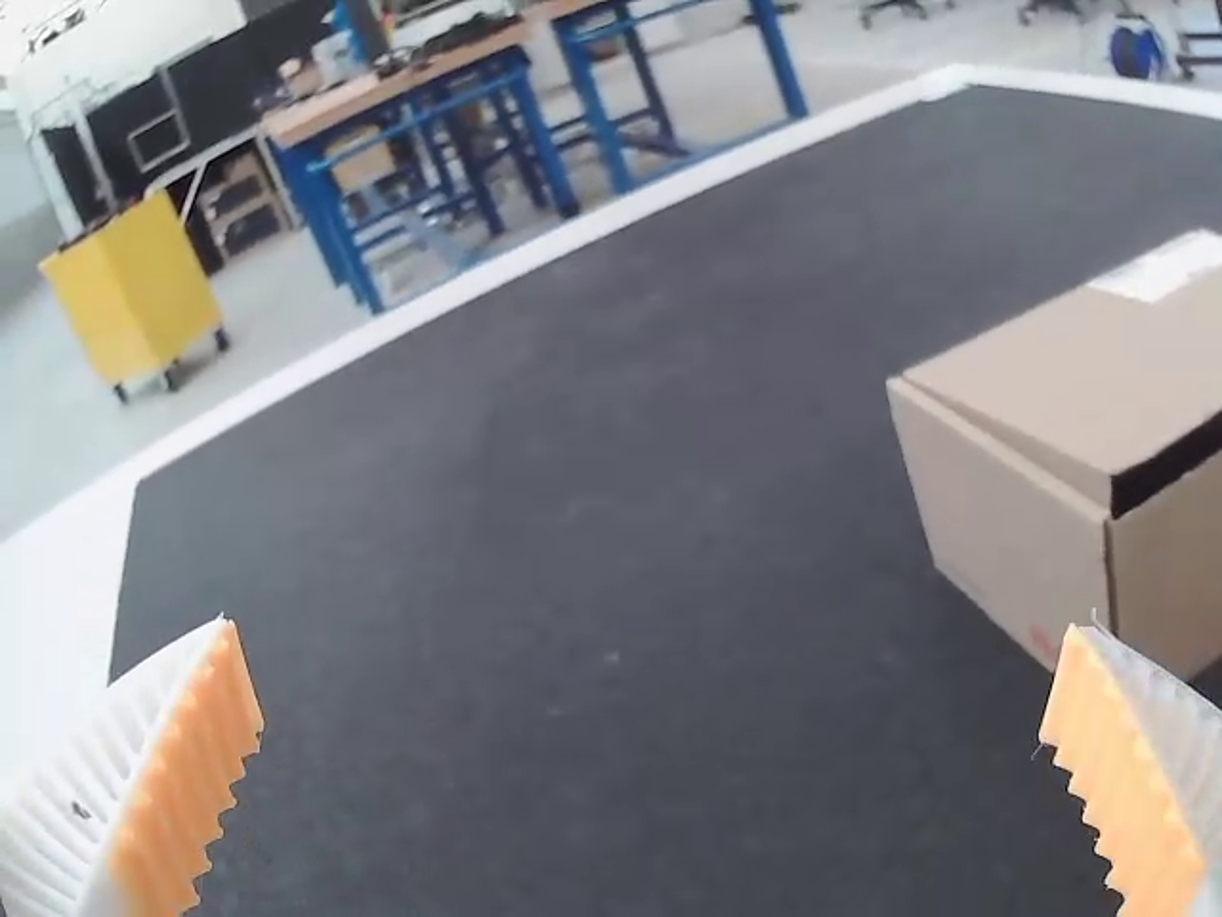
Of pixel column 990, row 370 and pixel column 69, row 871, pixel column 69, row 871 is higher.
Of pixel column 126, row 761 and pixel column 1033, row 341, pixel column 1033, row 341 is lower.
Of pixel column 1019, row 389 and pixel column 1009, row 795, pixel column 1019, row 389 is higher.
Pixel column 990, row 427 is 9.0 centimetres above the table.
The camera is 26.2 centimetres above the table.
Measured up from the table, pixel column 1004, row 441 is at 8.7 centimetres.
